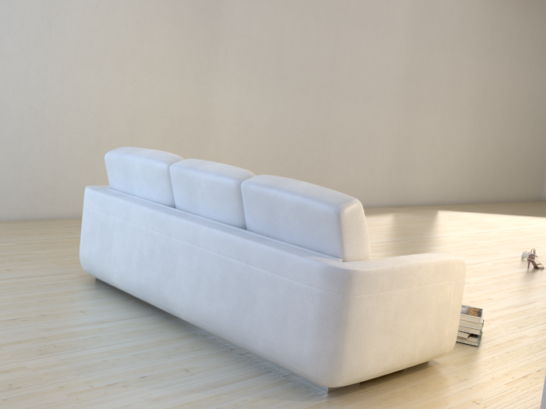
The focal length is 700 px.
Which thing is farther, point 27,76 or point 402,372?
point 27,76

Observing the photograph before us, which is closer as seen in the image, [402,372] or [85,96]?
[402,372]

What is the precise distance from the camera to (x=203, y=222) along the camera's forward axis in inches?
138

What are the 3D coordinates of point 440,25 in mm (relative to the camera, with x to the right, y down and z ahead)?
(2317, -2471, 9650)

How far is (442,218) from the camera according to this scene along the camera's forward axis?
8.93 meters

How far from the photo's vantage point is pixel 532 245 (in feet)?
25.0

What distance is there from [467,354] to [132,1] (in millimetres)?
4254

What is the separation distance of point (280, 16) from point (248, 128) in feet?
4.15

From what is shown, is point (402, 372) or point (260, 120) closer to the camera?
point (402, 372)

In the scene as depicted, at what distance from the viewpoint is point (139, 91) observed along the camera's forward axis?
6.45m

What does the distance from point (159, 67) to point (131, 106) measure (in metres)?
0.47

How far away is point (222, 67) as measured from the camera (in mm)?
7082

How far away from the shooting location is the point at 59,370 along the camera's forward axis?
116 inches

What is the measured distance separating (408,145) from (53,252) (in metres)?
5.89

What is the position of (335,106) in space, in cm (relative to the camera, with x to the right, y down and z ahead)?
(75, -118, 841)

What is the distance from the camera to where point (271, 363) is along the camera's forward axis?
10.8 ft

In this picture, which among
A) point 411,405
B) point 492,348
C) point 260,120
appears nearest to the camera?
point 411,405

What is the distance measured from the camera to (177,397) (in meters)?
2.83

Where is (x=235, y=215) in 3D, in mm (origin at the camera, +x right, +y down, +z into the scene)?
(-183, 54, 3464)

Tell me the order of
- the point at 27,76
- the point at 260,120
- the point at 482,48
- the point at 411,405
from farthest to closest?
1. the point at 482,48
2. the point at 260,120
3. the point at 27,76
4. the point at 411,405

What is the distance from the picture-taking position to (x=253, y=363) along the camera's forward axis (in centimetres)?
329

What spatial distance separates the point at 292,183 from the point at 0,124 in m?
3.33

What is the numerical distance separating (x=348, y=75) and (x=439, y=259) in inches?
216
